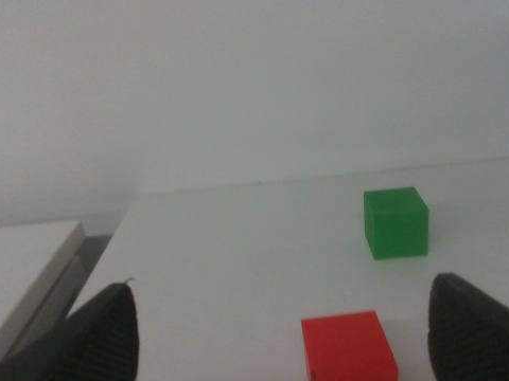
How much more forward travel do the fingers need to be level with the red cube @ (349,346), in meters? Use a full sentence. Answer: Only counting the approach direction, the red cube @ (349,346) is forward of the fingertip plane by 0.147 m.
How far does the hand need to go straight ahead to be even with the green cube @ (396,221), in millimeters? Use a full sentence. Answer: Moving straight along its axis, the tool tip reaches the level of the green cube @ (396,221) after 310 mm.
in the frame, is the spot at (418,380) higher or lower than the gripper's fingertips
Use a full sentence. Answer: In the frame, the spot at (418,380) appears lower than the gripper's fingertips.
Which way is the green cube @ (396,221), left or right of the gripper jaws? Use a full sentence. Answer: The side of the gripper that the green cube @ (396,221) is on is the right.
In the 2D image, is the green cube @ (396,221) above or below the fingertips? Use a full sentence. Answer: The green cube @ (396,221) appears above the fingertips in the 2D image.
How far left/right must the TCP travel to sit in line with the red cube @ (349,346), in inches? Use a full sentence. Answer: In the left-right direction, the red cube @ (349,346) is displaced from the claw by 1.9 in right.
